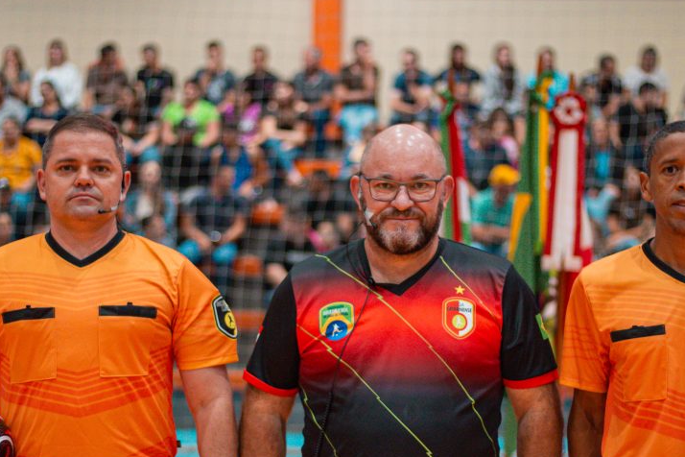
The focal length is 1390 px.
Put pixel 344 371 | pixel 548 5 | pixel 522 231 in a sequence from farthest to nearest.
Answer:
pixel 548 5 → pixel 522 231 → pixel 344 371

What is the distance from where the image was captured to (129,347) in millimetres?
4133

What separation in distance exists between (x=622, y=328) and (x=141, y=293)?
1.45 m

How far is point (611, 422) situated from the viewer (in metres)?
4.20

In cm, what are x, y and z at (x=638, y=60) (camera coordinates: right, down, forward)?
(420, -238, 1986)

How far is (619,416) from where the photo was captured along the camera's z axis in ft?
13.7

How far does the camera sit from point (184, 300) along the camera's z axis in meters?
4.24

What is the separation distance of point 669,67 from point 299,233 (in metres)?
7.18

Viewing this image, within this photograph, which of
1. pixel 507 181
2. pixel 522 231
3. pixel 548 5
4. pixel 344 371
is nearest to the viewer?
pixel 344 371

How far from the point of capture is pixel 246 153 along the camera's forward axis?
55.5ft

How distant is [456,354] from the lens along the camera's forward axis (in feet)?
12.4

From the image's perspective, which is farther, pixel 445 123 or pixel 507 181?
pixel 507 181

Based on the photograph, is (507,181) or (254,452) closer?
(254,452)

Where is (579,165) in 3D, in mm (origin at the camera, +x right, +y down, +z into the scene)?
(1350, -356, 7923)

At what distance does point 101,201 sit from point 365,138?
11907 millimetres

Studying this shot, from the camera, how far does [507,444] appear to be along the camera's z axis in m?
8.77

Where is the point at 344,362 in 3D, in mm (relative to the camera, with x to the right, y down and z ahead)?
(7, 367, 3803)

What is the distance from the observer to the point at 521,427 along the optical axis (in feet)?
12.5

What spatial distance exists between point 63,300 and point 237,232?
471 inches

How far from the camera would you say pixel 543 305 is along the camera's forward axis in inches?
347

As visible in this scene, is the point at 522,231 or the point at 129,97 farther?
the point at 129,97

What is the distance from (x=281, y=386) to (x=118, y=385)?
1.81 ft

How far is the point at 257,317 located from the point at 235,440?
11.7m
